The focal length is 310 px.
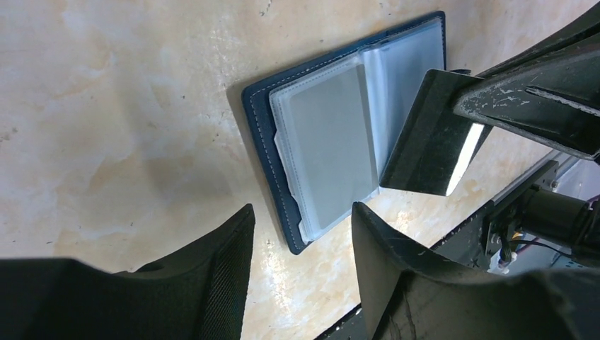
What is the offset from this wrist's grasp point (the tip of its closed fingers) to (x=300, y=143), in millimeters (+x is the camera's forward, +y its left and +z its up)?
(8, 2, 33)

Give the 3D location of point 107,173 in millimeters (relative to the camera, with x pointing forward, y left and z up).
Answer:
(120, 78, -2)

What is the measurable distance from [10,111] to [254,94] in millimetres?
84

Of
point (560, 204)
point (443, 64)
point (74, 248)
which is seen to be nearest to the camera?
point (74, 248)

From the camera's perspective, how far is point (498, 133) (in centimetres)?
32.2

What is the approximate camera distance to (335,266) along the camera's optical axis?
0.739ft

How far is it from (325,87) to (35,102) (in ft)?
0.383

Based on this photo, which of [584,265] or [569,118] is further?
[584,265]

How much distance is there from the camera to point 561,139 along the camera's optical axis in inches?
6.63

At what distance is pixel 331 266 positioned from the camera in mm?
222

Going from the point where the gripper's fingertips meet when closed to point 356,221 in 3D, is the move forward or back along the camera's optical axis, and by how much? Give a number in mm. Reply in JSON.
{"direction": "back", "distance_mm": 24}

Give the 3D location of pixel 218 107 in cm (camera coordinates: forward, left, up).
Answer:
(13.8, 3.9, 2.8)

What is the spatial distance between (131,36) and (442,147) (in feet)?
0.560

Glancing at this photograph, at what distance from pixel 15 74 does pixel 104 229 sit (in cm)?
6.3

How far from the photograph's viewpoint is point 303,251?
200 millimetres

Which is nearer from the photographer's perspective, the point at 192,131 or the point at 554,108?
the point at 192,131

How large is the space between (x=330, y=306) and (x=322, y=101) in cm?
16.3

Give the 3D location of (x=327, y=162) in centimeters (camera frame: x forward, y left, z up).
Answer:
(17.3, -1.3, 0.4)

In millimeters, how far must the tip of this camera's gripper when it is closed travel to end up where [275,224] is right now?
37

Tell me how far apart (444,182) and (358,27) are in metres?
0.112

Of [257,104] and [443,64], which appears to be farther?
[443,64]

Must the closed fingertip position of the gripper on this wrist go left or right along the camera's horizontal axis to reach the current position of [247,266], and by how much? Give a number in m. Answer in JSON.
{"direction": "left", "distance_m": 0.023}

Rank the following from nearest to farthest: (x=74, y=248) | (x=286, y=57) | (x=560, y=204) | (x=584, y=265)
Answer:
(x=74, y=248) < (x=286, y=57) < (x=584, y=265) < (x=560, y=204)

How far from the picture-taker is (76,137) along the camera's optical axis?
0.111m

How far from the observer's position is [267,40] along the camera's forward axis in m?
0.142

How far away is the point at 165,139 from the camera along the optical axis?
129 mm

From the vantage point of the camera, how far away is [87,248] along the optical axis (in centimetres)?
12.4
